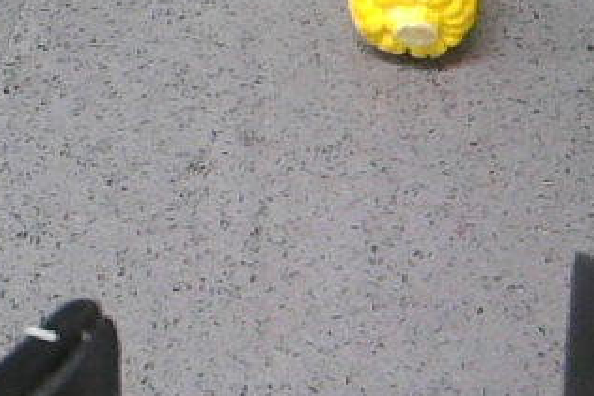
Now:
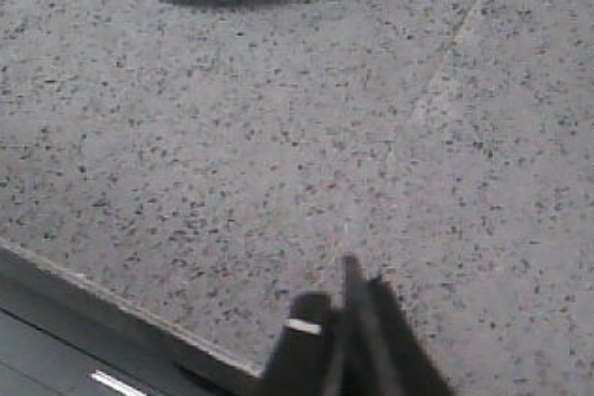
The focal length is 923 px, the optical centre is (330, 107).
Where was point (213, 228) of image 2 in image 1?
out of view
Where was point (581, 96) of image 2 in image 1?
[125, 148]
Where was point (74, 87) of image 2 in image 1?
out of view
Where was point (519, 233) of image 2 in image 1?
hidden
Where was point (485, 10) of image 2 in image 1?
[7, 88]
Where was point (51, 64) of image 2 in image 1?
out of view
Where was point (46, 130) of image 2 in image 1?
out of view
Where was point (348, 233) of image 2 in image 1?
out of view
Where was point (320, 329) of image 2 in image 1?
on the gripper
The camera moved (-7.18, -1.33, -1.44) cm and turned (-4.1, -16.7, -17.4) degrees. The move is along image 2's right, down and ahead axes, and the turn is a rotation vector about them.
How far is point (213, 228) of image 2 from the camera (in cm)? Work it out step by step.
In image 1: out of view, so can't triangulate
Estimated depth ≈ 33.6 cm
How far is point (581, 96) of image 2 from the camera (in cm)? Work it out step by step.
In image 1: (125, 148)
Lens distortion: small
With the camera's turn undone = (125, 148) rotated by (4.1, 16.7, 17.4) degrees = (401, 61)
Shift in x = 401 - 581 = -180 px
Pixels from centre = 401 - 330 = 71 px
Depth = (focal length · move right - pixels from centre · move ahead) / shift = (923 · (-7.18) - 71 · (-1.44)) / (-180) = (-6627.14 - (-102.24)) / (-180) = -6524.9 / (-180) = 36.2 cm
